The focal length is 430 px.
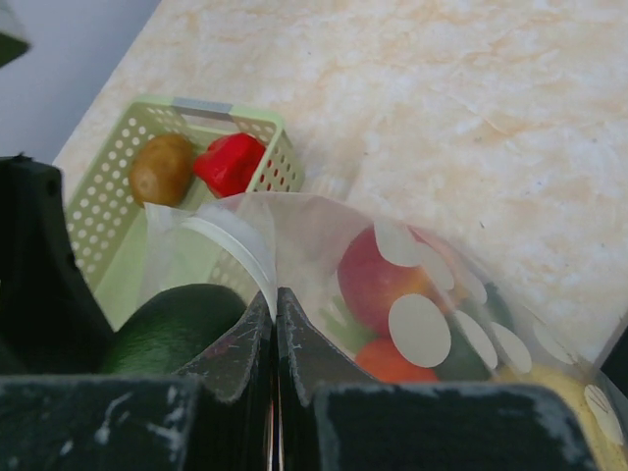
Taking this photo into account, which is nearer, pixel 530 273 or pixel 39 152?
pixel 530 273

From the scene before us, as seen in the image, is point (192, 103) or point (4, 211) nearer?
point (4, 211)

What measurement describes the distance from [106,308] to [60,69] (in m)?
0.41

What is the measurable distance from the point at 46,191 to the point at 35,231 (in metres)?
0.02

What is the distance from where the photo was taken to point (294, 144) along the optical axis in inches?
17.97

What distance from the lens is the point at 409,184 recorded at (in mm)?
392

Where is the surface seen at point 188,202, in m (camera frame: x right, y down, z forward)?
(-0.141, -0.037, 0.469)

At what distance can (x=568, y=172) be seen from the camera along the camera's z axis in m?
0.35

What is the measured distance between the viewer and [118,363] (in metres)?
0.13

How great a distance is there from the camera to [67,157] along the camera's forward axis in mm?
594

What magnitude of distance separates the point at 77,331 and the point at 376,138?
1.086ft

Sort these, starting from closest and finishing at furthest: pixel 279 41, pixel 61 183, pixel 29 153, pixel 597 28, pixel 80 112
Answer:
pixel 61 183 → pixel 597 28 → pixel 279 41 → pixel 29 153 → pixel 80 112

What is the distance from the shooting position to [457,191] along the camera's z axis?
1.229ft

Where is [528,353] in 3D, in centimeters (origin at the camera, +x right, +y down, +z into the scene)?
(14.5, 8.0, 29.4)

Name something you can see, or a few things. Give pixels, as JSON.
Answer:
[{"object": "whitish zipper", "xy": [237, 250]}, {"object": "zip-top bag", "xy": [421, 285]}]

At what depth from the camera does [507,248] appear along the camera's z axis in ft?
1.12

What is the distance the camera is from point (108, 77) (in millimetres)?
687

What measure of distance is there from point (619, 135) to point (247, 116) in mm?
305
